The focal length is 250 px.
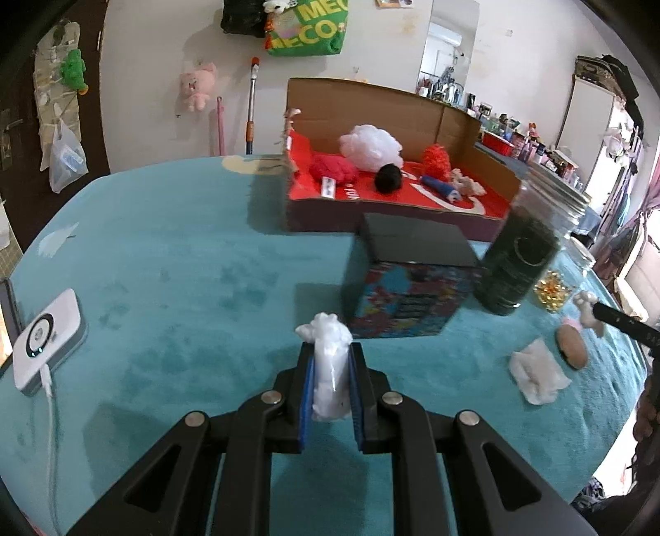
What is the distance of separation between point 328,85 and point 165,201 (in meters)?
0.308

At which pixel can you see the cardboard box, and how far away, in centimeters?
(396, 223), 13.3 centimeters

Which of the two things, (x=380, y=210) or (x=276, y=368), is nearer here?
(x=276, y=368)

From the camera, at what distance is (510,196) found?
0.322 meters

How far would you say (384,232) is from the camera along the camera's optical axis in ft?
0.409

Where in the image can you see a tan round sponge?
(571, 344)

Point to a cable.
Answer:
(49, 419)

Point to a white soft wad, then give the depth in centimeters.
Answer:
(329, 363), 10.8 centimeters

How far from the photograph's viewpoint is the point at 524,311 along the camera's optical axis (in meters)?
0.195

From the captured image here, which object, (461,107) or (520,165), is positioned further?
(461,107)

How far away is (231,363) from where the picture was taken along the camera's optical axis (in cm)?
13.3

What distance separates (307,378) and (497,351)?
0.155 meters

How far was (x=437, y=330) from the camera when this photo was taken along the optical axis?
6.39 inches

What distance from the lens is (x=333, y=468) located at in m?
0.100

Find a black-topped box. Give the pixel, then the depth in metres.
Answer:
(406, 276), 0.120 metres

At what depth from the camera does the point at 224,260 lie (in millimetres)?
192

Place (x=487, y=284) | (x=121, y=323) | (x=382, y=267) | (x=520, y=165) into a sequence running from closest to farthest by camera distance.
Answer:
(x=382, y=267)
(x=121, y=323)
(x=487, y=284)
(x=520, y=165)

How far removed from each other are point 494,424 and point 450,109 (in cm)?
50.4

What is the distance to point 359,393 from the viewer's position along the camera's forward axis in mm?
83

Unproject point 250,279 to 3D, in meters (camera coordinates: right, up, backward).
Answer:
(-0.059, 0.005, -0.181)

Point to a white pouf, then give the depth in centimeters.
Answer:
[371, 146], 30.6 centimeters

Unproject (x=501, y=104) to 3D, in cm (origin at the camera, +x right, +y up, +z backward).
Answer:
(107.8, 114.0, -99.5)

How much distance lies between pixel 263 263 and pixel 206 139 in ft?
4.176
